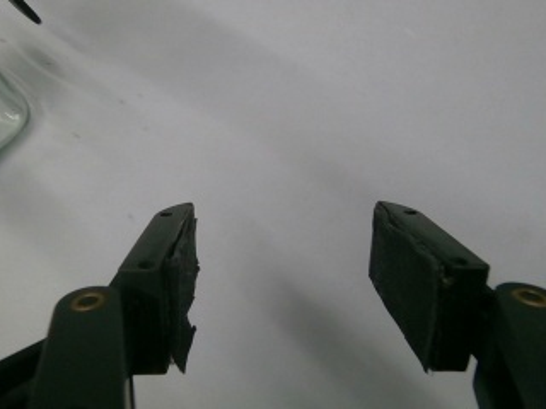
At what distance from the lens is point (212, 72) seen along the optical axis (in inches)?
7.34

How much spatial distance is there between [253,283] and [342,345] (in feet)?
0.13

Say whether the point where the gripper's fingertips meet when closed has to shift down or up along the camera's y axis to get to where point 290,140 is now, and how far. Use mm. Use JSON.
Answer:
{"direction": "up", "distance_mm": 36}

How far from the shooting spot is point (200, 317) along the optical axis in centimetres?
14.1

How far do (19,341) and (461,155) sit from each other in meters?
0.20

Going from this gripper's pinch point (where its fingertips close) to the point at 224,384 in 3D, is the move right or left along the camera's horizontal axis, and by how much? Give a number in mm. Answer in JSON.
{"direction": "left", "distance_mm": 20}

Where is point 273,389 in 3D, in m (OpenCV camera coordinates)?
(0.000, 0.066, 0.131)

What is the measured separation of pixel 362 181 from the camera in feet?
0.53

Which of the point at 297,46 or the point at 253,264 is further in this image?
the point at 297,46

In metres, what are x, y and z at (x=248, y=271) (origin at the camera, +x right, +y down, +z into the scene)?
(-0.010, 0.027, 0.147)

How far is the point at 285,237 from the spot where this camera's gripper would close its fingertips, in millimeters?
41

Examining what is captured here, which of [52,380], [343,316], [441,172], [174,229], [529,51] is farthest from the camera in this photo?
[529,51]

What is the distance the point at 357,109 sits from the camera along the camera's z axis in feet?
0.57

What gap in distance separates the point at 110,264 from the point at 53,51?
130 mm

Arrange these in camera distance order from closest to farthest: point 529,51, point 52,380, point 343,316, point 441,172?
point 52,380, point 343,316, point 441,172, point 529,51

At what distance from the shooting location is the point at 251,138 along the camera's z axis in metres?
0.17

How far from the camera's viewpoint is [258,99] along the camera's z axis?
0.18 meters

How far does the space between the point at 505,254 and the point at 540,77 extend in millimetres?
91

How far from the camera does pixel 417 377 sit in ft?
0.43

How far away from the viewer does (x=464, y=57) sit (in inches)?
7.26

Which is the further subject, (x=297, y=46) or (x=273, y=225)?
(x=297, y=46)

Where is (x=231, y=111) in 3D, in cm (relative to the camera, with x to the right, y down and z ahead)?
(-2.0, -4.5, 17.7)

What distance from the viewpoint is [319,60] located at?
0.19 metres

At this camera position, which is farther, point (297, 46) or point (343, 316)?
point (297, 46)

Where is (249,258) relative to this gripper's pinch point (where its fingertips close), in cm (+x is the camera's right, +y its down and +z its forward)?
(-1.2, 1.5, 3.7)

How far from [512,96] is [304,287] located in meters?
0.13
